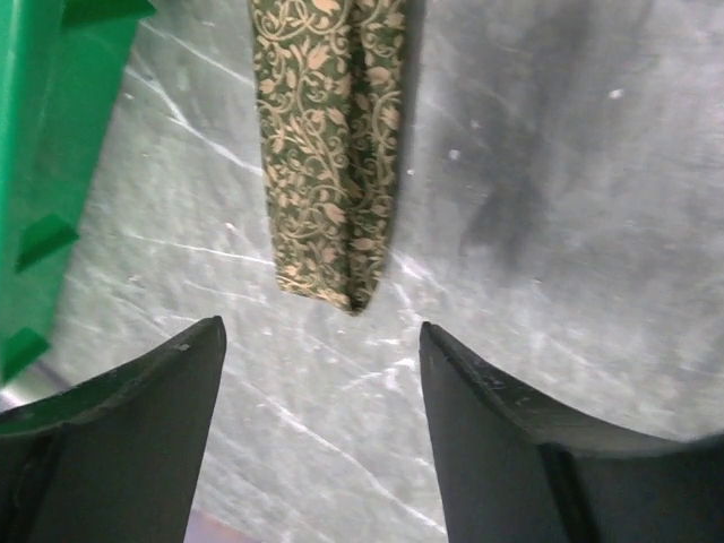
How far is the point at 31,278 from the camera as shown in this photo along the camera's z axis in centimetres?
24.5

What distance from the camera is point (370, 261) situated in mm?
171

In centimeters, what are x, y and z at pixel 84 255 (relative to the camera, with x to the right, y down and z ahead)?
(-14.9, -0.9, 25.5)

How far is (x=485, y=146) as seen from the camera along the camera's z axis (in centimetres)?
14.5

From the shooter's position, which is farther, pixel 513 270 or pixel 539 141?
pixel 513 270

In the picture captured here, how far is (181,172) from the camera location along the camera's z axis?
196 millimetres

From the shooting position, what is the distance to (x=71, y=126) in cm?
17.5

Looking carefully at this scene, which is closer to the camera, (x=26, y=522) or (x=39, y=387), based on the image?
(x=26, y=522)

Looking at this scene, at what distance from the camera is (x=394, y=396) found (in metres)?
0.223

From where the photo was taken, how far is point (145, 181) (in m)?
0.207

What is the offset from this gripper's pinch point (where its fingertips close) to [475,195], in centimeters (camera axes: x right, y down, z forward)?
(4.8, -4.2, 0.6)

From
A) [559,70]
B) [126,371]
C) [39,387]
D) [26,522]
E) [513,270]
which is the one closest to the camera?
[26,522]

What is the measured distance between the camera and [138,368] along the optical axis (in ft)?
0.322

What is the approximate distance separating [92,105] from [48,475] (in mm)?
158

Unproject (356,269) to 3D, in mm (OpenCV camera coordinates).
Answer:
(-2, -1, 166)

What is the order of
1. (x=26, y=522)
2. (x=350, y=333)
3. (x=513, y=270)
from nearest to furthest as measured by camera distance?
(x=26, y=522) < (x=513, y=270) < (x=350, y=333)

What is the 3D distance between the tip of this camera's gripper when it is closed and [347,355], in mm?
74

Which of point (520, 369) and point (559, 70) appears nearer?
point (559, 70)

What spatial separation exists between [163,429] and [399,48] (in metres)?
0.110

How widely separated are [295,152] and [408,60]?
42mm

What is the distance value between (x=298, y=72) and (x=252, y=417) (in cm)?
20.8

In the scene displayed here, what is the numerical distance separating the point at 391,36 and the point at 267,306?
13.1cm

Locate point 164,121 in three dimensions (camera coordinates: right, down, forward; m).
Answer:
(-0.076, -0.058, 0.184)

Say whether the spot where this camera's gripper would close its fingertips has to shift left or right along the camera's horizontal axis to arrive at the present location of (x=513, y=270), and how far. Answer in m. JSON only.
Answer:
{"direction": "right", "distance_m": 0.063}

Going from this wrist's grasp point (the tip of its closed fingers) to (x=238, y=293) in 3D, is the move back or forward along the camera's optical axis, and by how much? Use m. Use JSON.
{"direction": "forward", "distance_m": 0.075}

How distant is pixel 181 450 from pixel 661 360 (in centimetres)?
14.9

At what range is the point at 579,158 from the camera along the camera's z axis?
13.7 cm
